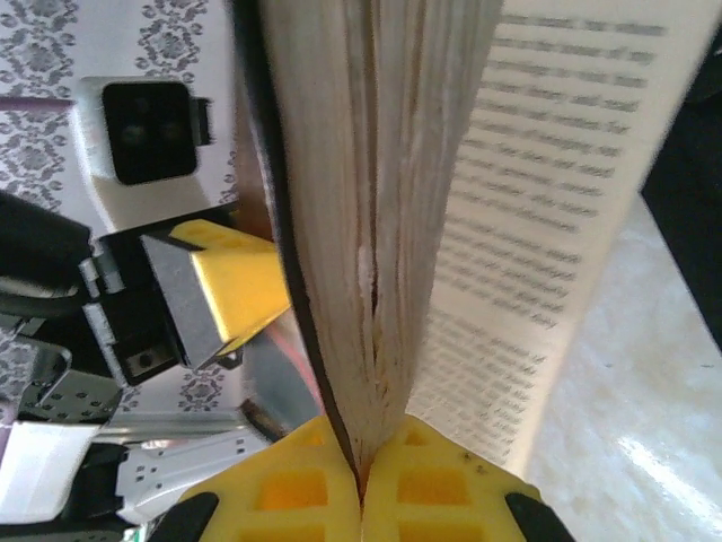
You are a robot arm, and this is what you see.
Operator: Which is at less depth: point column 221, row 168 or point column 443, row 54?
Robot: point column 443, row 54
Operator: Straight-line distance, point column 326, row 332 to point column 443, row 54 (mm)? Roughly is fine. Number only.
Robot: 43
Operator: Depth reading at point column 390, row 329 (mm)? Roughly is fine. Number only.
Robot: 71
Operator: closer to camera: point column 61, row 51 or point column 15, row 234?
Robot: point column 15, row 234
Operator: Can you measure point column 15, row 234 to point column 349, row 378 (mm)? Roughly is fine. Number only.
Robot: 225
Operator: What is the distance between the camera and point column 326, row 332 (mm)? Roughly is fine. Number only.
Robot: 67
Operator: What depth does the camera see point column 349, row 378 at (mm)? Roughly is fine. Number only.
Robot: 71
